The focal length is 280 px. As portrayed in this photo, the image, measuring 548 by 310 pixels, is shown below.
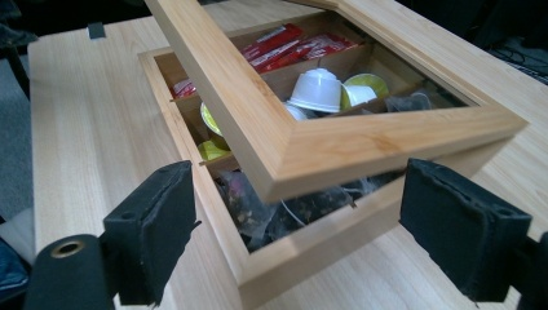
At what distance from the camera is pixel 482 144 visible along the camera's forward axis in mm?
184

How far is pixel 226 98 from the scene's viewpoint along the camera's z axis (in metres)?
0.127

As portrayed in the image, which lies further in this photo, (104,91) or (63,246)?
(104,91)

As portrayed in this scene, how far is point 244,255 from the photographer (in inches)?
5.73

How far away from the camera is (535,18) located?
5.350 feet

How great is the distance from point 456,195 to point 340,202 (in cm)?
11.1

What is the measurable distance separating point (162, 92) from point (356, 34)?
0.211m

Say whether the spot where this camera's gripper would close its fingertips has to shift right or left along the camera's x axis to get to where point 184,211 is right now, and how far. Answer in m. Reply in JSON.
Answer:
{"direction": "left", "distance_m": 0.035}

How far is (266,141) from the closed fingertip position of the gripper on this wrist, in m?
0.018

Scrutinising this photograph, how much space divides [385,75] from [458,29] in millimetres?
1475

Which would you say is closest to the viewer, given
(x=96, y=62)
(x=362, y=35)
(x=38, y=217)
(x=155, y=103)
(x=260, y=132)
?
(x=260, y=132)

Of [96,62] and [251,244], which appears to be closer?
[251,244]

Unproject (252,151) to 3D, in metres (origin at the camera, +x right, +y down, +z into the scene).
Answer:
(-0.009, -0.001, 0.116)

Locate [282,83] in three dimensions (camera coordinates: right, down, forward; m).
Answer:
(0.008, -0.066, 0.261)

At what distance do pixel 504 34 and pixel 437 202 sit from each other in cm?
206.5

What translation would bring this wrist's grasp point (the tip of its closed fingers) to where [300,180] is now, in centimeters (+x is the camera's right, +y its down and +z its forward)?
(0.2, 0.4, 0.0)

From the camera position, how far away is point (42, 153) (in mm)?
275

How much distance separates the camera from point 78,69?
36.1 cm

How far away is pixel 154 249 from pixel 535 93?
0.490 meters

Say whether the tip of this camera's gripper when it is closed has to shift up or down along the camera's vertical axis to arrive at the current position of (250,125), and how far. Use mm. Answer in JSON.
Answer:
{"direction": "up", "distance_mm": 19}

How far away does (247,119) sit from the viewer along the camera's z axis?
12.7cm

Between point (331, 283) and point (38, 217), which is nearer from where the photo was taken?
point (331, 283)

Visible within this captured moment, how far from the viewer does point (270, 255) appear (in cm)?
14.6

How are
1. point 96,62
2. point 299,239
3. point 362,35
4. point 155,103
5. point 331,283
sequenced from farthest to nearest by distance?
point 96,62 → point 155,103 → point 362,35 → point 331,283 → point 299,239

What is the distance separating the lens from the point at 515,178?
0.278 m

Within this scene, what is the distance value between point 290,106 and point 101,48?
31.3 cm

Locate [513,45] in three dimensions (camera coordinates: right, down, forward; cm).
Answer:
(144.4, -65.6, 167.9)
